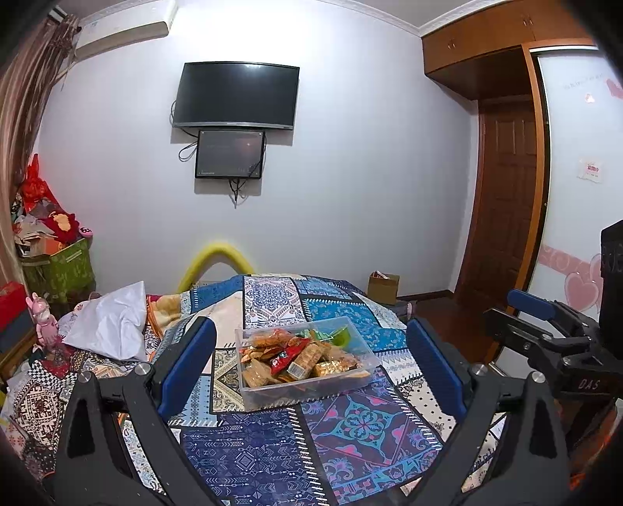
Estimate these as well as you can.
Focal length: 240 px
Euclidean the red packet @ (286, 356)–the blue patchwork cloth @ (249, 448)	0.18 meters.
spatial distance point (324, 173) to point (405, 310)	1.04 meters.
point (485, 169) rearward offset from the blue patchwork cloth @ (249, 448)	1.39 meters.
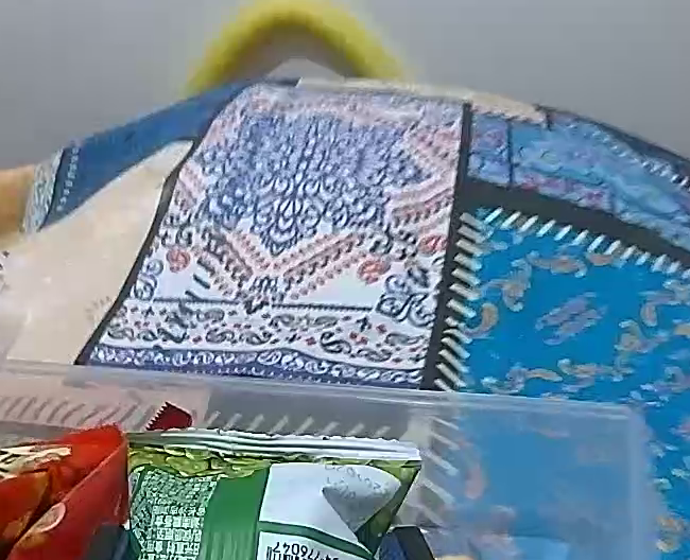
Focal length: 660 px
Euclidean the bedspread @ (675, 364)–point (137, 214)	0.31 meters.
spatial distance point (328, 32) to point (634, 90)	0.57 meters.
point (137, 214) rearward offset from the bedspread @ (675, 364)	0.08 meters.
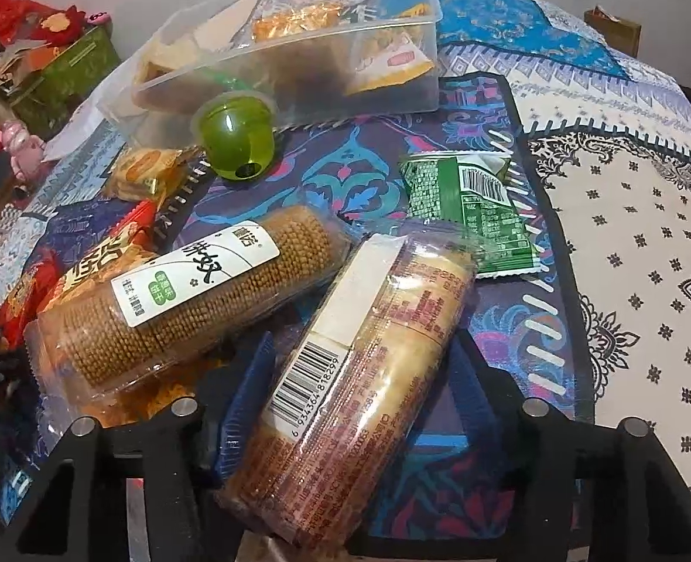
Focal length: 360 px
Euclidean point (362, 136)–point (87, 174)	0.31 meters.
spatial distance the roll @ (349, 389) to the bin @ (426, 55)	0.18 meters.
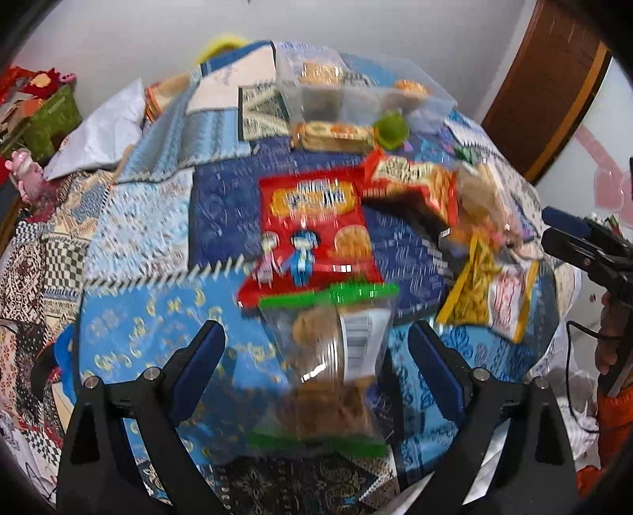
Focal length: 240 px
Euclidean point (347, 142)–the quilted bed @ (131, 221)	0.25 meters.
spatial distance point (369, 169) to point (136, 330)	0.24 meters.
